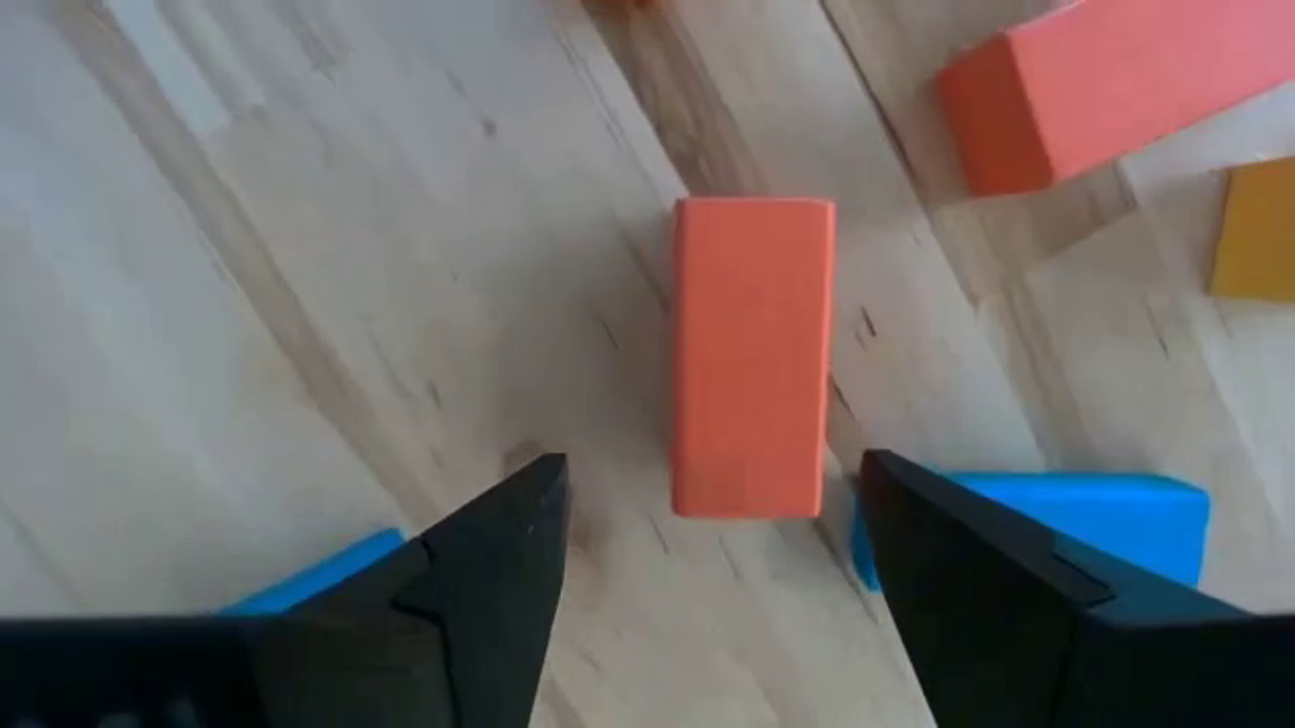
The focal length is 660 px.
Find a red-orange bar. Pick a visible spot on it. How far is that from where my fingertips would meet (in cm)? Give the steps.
Where the fingertips would meet: at (723, 476), depth: about 10.9 cm
Red-orange bar: at (751, 354), depth: about 12.3 cm
Ahead = object depth - fingertip depth = 12.3 - 10.9 = 1.4 cm
Right of the fingertips: about 0.7 cm
Down from the fingertips: about -2.0 cm
Distance = sqrt(ahead^2 + right^2 + down^2) = sqrt(1.4^2 + 0.7^2 + (-2.0)^2) = 2.5 cm
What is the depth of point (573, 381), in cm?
15.4
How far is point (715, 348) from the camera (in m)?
0.12
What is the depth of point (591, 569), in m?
0.16
